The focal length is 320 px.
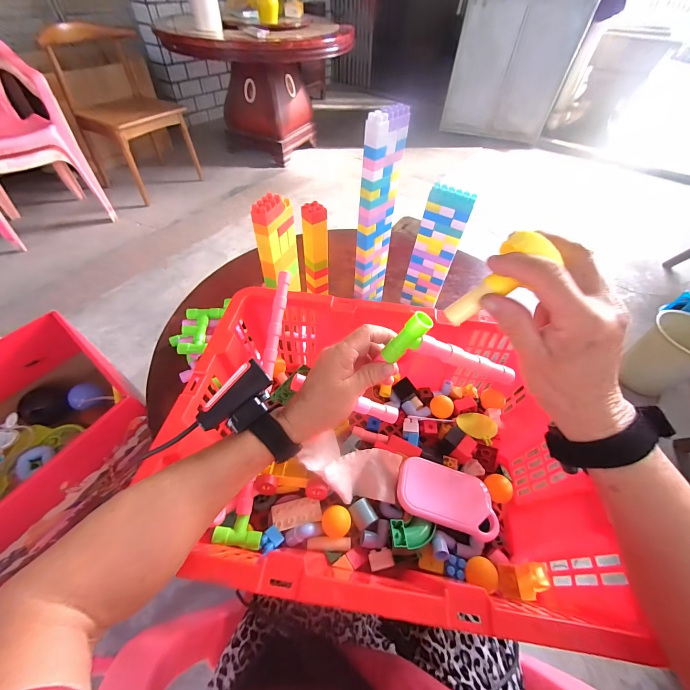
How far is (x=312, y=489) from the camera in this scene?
400mm

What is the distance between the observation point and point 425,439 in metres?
0.494

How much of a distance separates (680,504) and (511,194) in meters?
2.258

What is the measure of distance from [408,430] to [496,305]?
31.2 cm

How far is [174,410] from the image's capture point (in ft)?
1.154

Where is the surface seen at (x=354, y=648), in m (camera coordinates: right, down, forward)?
(0.012, 0.377, 0.392)

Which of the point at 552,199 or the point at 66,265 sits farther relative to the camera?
the point at 552,199

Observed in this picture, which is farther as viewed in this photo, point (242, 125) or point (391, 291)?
point (242, 125)

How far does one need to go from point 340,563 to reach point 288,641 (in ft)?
0.294

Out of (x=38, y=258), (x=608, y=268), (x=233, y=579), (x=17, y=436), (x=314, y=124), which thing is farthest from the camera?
(x=314, y=124)

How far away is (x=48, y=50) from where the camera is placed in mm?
1378

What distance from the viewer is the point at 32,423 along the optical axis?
0.587 m

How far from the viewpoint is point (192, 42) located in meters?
1.518

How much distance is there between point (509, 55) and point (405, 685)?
2.946 meters

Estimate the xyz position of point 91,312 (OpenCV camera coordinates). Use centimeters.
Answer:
(-112.8, -14.6, 140.5)

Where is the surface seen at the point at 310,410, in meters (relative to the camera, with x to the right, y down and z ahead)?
(-0.031, 0.059, 0.283)

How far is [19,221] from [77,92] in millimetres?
713

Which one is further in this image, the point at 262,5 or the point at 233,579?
the point at 262,5

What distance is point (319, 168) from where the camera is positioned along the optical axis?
85.82 inches

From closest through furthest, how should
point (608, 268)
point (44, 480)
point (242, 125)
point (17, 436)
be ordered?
point (44, 480) < point (17, 436) < point (608, 268) < point (242, 125)

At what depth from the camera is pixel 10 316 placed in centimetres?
124.1

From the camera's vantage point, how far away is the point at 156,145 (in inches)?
77.20

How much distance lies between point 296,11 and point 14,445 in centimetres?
233.6
